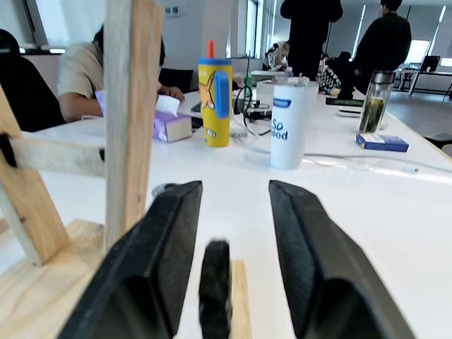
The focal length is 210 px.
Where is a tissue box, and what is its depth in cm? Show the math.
Position in the image: (171, 128)
Endpoints: (170, 142), (174, 116)
Span in pixels = sqrt((174 - 170)**2 + (142 - 116)**2) = 26 px
True span ~ 7.5 cm
Depth = focal length * true span / span in pixels = 210 * 7.5 / 26 = 60.6 cm
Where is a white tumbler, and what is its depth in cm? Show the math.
Position in the image: (294, 100)
Endpoints: (289, 169), (296, 84)
Span in pixels = sqrt((296 - 289)**2 + (169 - 84)**2) = 85 px
True span ~ 16.8 cm
Depth = focal length * true span / span in pixels = 210 * 16.8 / 85 = 41.5 cm
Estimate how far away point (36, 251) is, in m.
0.207
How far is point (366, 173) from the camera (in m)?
0.455
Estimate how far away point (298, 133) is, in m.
0.427
